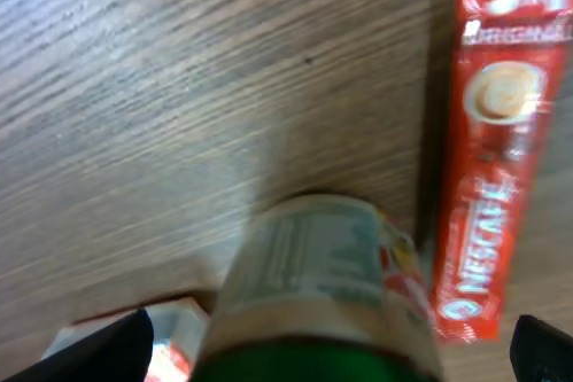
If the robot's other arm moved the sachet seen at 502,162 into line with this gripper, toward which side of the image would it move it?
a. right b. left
b.
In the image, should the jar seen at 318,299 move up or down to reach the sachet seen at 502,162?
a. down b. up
b.
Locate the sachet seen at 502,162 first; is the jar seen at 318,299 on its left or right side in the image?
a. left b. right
a.
